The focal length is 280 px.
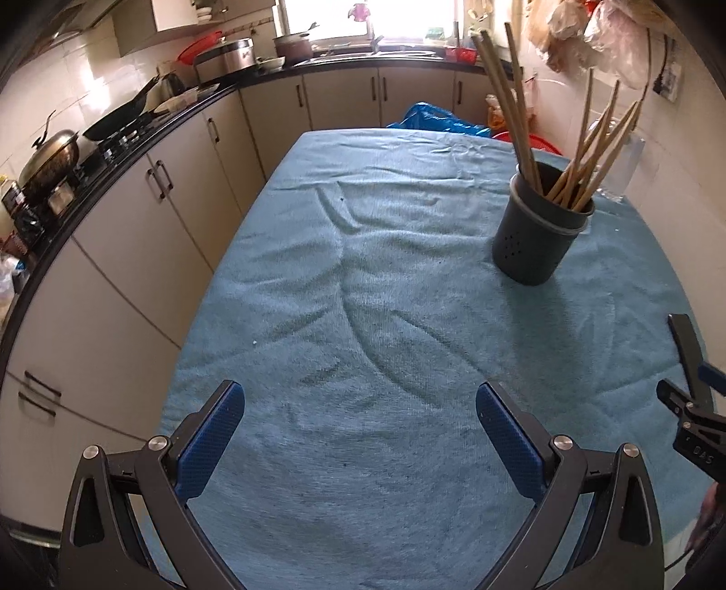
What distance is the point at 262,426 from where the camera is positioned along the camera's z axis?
0.18 meters

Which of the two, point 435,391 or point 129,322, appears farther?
point 129,322

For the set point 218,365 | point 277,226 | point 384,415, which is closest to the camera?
point 384,415

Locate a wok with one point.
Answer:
(118, 117)

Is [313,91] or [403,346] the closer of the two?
[403,346]

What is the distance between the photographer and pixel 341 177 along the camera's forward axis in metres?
0.37

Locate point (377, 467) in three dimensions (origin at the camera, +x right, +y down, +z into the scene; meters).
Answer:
(0.011, 0.112, 0.166)

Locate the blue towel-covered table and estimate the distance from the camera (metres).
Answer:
(363, 290), 0.251 metres

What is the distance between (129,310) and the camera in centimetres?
64.6

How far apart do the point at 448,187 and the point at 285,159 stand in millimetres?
273

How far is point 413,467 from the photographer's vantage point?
164 mm

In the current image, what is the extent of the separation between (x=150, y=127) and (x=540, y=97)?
163.0cm

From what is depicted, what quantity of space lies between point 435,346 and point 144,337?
36.55 inches

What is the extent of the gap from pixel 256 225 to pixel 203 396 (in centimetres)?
21.1

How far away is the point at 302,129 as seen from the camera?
49.73 inches

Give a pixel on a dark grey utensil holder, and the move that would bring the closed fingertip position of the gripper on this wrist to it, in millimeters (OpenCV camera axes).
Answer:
(538, 226), offset (147, -98, 61)

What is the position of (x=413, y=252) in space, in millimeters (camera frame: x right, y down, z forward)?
(53, -51, 276)

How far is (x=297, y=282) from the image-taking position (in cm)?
26.0

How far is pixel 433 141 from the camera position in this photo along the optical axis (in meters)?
0.43

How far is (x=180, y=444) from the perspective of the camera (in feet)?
0.21
